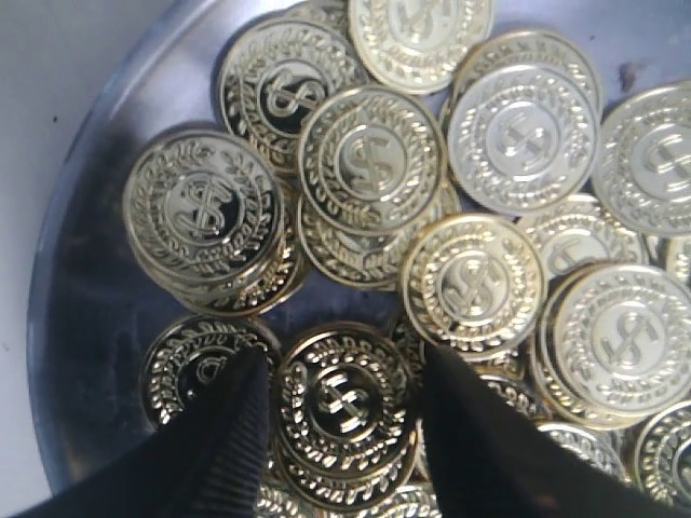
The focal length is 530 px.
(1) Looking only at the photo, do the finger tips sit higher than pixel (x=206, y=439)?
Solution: yes
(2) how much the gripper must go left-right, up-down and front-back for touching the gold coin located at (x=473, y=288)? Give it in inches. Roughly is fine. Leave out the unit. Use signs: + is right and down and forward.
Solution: [1, -1, 0]
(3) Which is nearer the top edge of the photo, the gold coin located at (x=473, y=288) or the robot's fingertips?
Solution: the gold coin located at (x=473, y=288)
